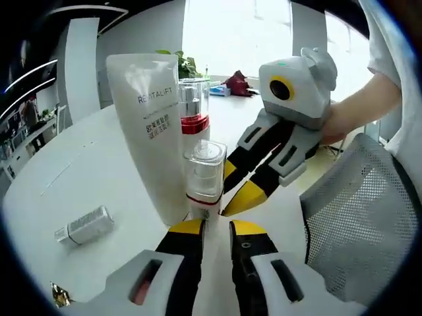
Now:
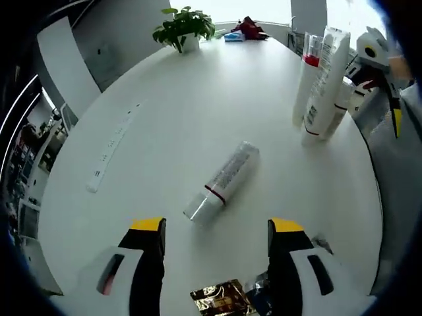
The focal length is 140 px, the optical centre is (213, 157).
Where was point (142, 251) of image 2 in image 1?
on the gripper
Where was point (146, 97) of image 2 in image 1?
[101, 137]
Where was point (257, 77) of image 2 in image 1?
hidden
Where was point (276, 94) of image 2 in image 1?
hidden
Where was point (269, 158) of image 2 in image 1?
[122, 231]
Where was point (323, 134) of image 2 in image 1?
hidden
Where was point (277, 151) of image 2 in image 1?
[135, 227]
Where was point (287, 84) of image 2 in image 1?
hidden
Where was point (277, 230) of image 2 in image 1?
on the gripper
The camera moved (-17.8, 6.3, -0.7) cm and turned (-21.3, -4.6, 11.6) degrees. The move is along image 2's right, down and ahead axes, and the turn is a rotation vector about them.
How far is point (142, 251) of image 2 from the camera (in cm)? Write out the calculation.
Same point in image 1: it moves with the camera, so can't triangulate
Estimated depth ≈ 5.9 cm
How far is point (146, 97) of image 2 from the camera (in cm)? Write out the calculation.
Same point in image 1: (101, 137)
Lens distortion: too large to triangulate
Estimated depth ≈ 37.8 cm
